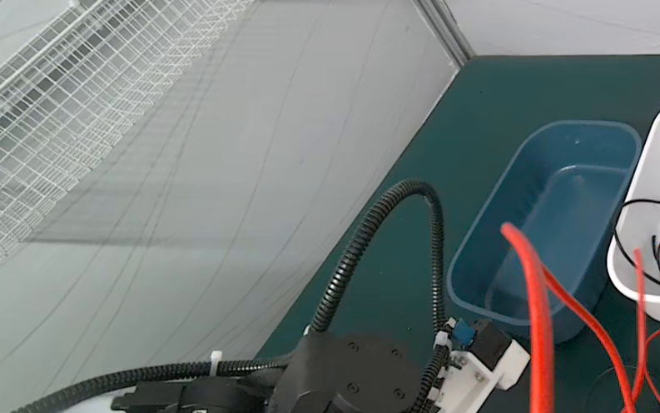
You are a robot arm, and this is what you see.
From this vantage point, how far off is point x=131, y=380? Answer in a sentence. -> The z-distance from the camera to point x=131, y=380 is 37.6 centimetres.
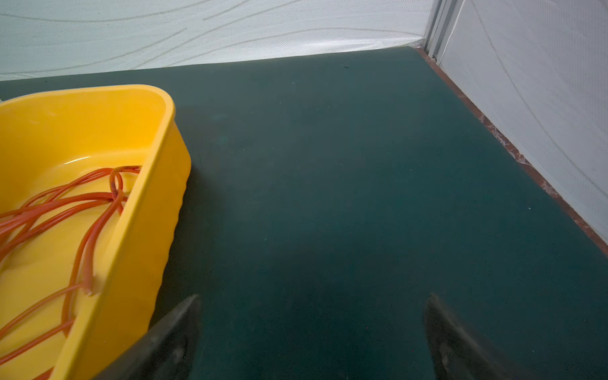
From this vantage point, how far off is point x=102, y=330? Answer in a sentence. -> The z-distance from the camera to point x=102, y=330 is 10.4 centimetres.
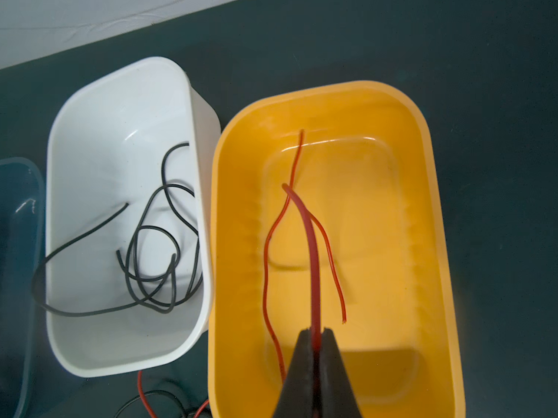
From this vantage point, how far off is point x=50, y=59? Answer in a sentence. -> The z-distance from the camera to point x=50, y=59 is 41.8 centimetres.
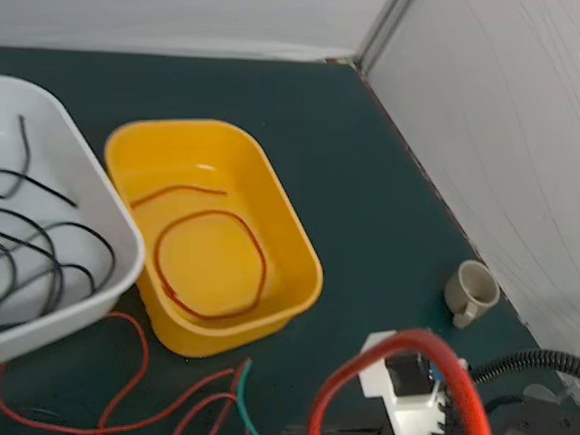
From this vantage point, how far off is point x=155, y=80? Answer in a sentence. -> The z-distance from the camera to point x=155, y=80 is 81.5 centimetres.
